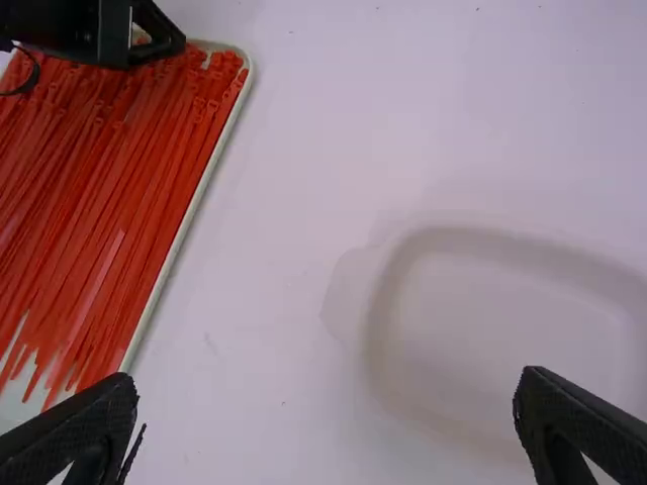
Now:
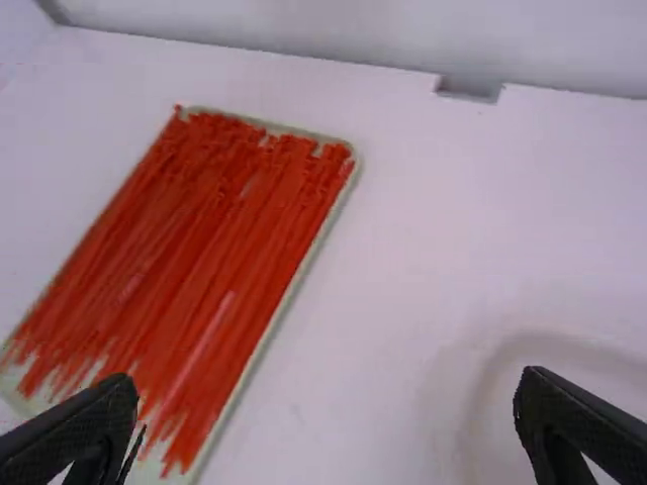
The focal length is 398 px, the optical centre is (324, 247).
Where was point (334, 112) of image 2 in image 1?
[221, 16]
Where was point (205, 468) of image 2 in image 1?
hidden
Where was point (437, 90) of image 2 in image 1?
out of view
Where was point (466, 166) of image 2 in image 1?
[365, 68]
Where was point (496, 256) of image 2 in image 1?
[398, 160]
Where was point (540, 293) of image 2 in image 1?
[440, 193]
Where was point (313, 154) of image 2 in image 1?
[201, 65]
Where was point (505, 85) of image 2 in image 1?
out of view
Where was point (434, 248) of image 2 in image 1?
[335, 157]
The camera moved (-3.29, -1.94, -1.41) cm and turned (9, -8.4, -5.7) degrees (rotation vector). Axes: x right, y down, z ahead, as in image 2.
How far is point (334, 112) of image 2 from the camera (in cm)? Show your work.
Match in image 1: (221, 16)
Lens distortion: small
Corrected for the turn = (221, 16) rotated by (-9, 8.4, 5.7) degrees = (305, 92)
Parallax in x = 305 - 334 = -29 px
Pixels from centre = 305 - 324 = -19 px
Depth = (focal length × move right - pixels from centre × move ahead) / parallax = (398 × (-3.29) - (-19) × (-1.41)) / (-29) = (-1309.42 - 26.79) / (-29) = -1336.21 / (-29) = 46.1 cm
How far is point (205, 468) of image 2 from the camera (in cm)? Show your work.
Match in image 1: hidden, so can't triangulate
Depth by eye ≈ 31.3 cm
